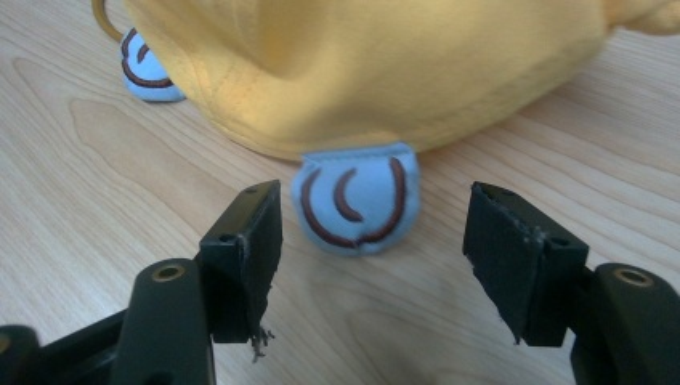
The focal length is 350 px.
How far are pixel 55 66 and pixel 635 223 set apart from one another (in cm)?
28.1

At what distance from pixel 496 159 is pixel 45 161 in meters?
0.20

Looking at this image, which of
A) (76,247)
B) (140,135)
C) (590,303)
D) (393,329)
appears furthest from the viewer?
(140,135)

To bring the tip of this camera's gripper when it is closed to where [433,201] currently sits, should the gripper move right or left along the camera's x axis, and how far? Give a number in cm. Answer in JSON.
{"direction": "right", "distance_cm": 2.7}

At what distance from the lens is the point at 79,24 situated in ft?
0.69

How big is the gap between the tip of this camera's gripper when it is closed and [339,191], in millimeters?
11

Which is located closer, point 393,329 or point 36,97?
point 393,329

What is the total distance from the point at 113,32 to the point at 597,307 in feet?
0.83

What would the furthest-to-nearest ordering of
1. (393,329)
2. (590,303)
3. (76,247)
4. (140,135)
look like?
1. (140,135)
2. (76,247)
3. (393,329)
4. (590,303)

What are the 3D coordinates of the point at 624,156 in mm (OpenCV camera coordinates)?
(113, -14, 137)

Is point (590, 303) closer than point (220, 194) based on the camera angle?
Yes

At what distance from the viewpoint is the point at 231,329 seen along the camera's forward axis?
7.2cm

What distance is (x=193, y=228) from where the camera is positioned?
5.23 inches

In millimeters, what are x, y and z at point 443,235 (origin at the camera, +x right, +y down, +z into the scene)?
(37, 15, 125)

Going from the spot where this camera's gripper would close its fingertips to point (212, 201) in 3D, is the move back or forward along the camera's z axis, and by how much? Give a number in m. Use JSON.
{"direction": "forward", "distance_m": 0.026}

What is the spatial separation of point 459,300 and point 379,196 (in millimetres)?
43

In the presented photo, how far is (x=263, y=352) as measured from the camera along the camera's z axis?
0.357 feet

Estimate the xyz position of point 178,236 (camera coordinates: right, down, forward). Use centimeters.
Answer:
(-6.1, 1.7, 13.2)

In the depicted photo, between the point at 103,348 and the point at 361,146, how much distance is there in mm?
88

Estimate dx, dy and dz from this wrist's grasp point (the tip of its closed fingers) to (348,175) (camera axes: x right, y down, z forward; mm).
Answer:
(-6, -12, 1)

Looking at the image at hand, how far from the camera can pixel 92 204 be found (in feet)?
0.46

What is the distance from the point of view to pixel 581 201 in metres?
0.13

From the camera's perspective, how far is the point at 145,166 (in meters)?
0.15

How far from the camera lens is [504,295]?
78 mm

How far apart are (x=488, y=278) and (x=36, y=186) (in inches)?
7.06

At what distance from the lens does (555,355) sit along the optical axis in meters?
0.10

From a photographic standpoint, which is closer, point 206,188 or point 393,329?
point 393,329
